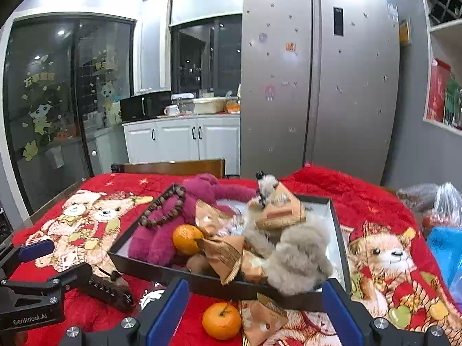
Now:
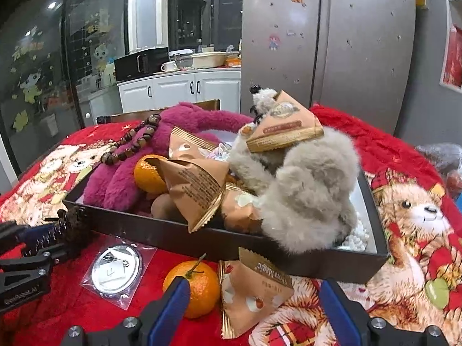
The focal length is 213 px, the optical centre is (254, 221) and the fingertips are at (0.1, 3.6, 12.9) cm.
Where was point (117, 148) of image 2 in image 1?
[151, 212]
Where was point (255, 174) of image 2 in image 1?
[262, 244]
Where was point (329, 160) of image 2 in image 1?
[308, 239]
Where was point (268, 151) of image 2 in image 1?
[270, 229]
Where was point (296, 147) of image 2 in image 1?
[288, 229]
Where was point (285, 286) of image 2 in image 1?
[282, 316]
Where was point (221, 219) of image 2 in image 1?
[241, 275]
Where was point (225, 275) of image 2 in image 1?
[244, 309]
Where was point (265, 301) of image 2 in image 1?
[271, 325]
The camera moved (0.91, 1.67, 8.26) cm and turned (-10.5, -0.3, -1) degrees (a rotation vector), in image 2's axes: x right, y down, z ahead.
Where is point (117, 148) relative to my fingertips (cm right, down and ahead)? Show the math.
In image 1: (151, 212)
Lens distortion: too large to triangulate
Depth by eye ≈ 19.8 cm
Right of the camera ≈ -15.8 cm
Down from the camera ≈ -8.5 cm
Offset = (right, down, depth) - fingertips = (-15.8, -8.5, 19.8) - (0.1, 3.6, 12.9) = (-15.9, -12.1, 6.9) cm
Between the fingers? no
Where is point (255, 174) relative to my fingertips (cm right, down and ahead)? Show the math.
In image 1: (262, 244)
Lens distortion: small
Without the rotation = (262, 244) rotated by (10.5, 0.3, 1) degrees = (263, 205)
Shift in y = 205 - 174 = 31 px
Pixels from centre = 205 - 221 = -16 px
Depth = (focal length * move down - pixels from centre * move ahead) / shift = (213 * 1.67 - (-16) * 8.26) / 31 = (355.71 - (-132.16)) / 31 = 487.87 / 31 = 15.7 cm
Right of the camera = (x - centre x) * depth / focal length = (255 - 254) * 15.7 / 213 = 0.1 cm
Down from the camera = (y - centre y) * depth / focal length = (174 - 221) * 15.7 / 213 = -3.5 cm
Offset = (right, down, depth) - fingertips = (0.1, -3.5, 15.7) - (0.1, 3.6, 12.9) = (0.0, -7.1, 2.8) cm
Between the fingers? no
